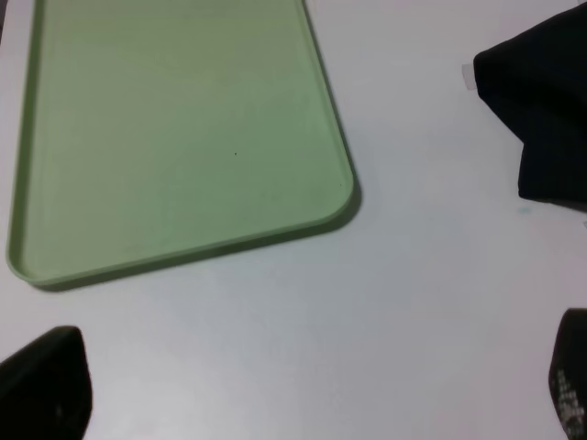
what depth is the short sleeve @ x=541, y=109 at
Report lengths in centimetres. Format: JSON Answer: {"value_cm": 41.3}
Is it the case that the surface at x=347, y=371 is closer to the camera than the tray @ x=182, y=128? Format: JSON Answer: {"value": true}
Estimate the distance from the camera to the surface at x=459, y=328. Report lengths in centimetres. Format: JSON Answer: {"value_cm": 35.6}
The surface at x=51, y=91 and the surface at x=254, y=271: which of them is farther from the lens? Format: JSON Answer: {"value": "surface at x=51, y=91"}
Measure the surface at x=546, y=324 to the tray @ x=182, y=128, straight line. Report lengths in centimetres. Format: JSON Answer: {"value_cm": 30.7}
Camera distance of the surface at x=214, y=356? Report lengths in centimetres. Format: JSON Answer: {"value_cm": 36.6}
